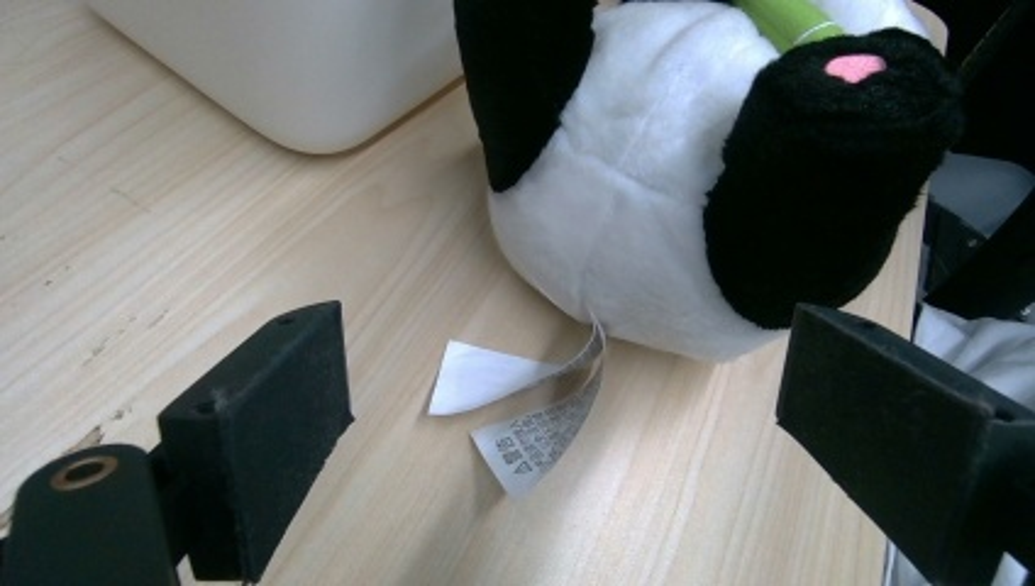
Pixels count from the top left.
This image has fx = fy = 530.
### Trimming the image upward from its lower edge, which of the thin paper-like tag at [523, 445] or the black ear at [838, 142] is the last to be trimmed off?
the black ear

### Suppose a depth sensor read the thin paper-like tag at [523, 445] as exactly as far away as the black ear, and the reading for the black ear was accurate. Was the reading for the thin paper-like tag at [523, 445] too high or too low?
too low

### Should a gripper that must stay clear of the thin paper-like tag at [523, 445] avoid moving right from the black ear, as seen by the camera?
no

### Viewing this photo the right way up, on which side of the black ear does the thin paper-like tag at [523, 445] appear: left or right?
left

